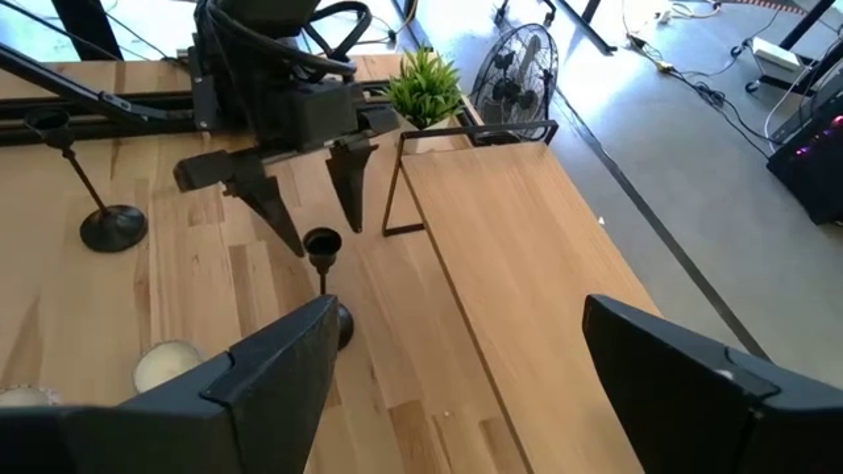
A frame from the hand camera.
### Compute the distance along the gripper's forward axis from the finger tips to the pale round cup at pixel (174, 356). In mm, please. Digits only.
257

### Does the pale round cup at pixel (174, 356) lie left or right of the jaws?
left

